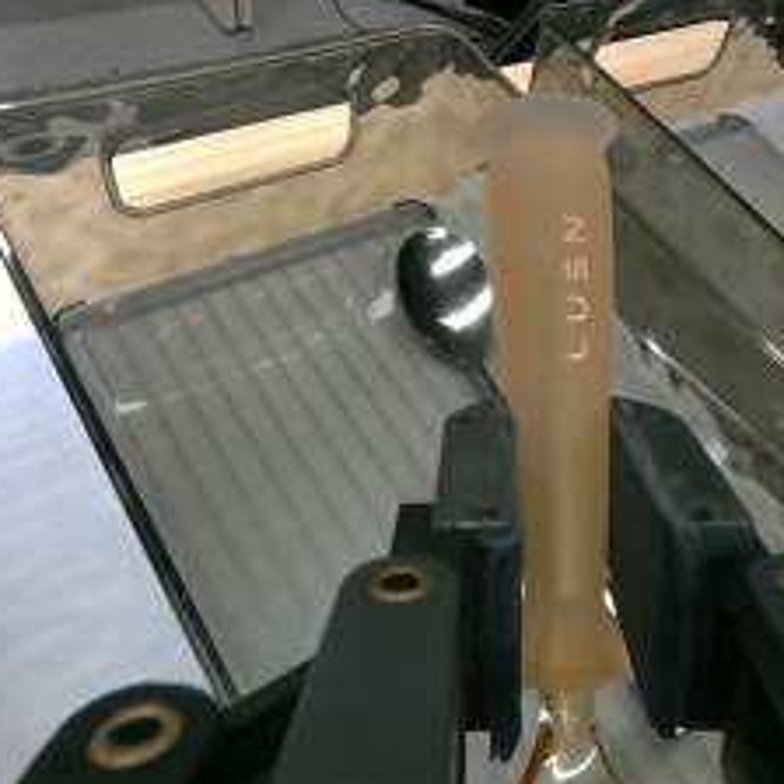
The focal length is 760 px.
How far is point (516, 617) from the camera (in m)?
0.078
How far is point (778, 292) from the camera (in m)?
0.229
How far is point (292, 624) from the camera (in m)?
0.208
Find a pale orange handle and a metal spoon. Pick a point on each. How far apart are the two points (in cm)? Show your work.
Pale orange handle: at (547, 341), depth ~ 8.6 cm
Metal spoon: at (439, 295), depth ~ 26.2 cm
Offset in the image plane ~ 4.1 cm
Depth offset = 26.2 - 8.6 = 17.6 cm
Straight-line distance = sqrt(offset in the image plane**2 + depth offset**2) = sqrt(4.1**2 + 17.6**2) = 18.1 cm
